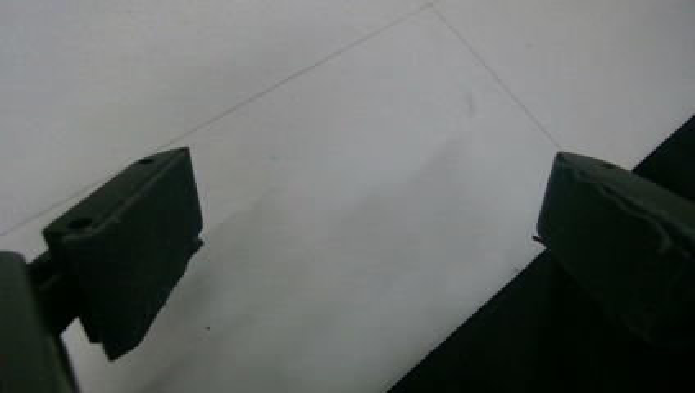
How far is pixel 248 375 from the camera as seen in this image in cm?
10.3

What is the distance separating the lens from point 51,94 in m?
0.118

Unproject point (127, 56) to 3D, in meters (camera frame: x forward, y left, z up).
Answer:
(0.126, 0.079, 0.050)

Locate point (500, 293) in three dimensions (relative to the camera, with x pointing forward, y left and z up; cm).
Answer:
(12.2, -5.3, -3.3)

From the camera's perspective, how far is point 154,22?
13.2cm

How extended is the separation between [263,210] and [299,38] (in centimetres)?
7.1

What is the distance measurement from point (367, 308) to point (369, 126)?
0.064 m

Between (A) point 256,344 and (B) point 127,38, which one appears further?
(B) point 127,38

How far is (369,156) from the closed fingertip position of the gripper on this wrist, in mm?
24

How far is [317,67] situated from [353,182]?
48mm

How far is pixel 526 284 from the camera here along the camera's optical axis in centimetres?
12.4

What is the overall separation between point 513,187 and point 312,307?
8.6 cm

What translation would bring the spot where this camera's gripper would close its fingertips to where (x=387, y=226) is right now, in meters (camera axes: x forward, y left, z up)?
(0.015, -0.009, -0.015)

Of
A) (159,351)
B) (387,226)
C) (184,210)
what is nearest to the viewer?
(184,210)

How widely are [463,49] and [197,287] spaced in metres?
0.137

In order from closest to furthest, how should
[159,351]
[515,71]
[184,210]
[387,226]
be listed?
[184,210] < [159,351] < [387,226] < [515,71]

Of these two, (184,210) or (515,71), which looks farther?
(515,71)

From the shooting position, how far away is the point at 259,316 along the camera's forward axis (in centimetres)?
10.8

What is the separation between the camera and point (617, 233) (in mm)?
68

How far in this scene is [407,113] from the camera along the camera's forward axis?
13.6 centimetres

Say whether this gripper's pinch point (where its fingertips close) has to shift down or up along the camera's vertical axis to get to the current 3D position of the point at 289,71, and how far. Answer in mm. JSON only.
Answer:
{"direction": "up", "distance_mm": 43}

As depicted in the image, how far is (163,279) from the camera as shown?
71 millimetres

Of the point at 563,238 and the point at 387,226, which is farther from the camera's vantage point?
the point at 387,226

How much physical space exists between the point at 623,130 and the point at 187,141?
0.576 ft

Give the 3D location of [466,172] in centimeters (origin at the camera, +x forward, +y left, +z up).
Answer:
(13.3, -4.4, 0.9)

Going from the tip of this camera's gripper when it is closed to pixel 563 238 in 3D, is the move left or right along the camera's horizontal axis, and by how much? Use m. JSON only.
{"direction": "right", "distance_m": 0.044}

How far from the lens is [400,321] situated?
0.114 m
